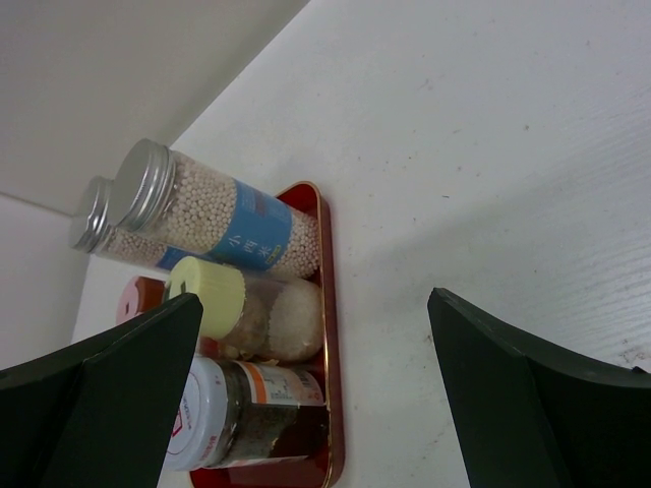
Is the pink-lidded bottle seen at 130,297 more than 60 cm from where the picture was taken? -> no
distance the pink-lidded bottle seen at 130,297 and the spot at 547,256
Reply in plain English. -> They're about 27.7 cm apart.
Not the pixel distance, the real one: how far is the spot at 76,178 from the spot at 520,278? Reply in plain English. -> ~80.3 cm
